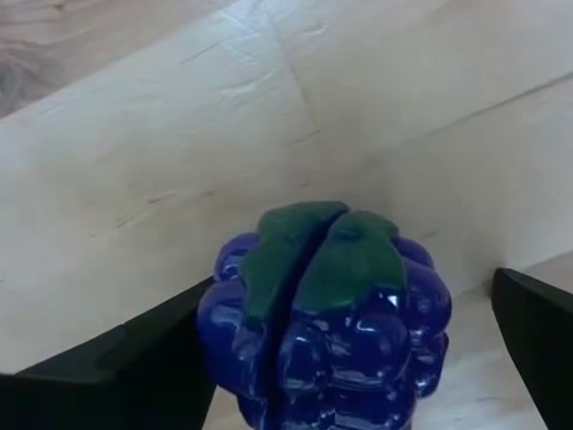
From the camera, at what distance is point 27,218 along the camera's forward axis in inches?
4.34

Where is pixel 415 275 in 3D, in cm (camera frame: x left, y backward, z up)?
(-2.6, -8.0, -1.2)

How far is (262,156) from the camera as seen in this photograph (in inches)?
3.98

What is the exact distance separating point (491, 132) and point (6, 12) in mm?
114

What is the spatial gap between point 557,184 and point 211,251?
9.0 centimetres

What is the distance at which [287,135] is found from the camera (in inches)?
3.91

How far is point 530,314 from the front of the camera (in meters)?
0.08

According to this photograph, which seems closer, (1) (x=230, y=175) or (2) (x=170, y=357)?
(2) (x=170, y=357)

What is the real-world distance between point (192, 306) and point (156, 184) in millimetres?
35

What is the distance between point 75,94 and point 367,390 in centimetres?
9.2

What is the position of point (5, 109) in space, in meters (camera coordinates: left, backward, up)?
(0.066, -0.102, 0.025)

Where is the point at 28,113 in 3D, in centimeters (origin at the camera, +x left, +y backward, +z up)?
(6.1, -10.2, 2.4)

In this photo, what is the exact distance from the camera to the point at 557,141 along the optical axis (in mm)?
94

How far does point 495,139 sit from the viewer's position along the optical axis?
9.5 cm

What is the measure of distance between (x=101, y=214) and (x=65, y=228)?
0.035 feet

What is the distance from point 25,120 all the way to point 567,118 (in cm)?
13.0

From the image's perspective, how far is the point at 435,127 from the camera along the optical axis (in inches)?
3.77

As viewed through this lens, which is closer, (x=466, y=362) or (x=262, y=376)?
(x=262, y=376)

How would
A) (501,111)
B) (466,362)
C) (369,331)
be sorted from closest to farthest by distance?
(369,331) → (501,111) → (466,362)

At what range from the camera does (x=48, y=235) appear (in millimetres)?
112

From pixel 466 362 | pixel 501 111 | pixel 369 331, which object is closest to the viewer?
pixel 369 331

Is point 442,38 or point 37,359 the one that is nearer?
point 442,38

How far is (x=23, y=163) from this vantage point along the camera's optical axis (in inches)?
4.18
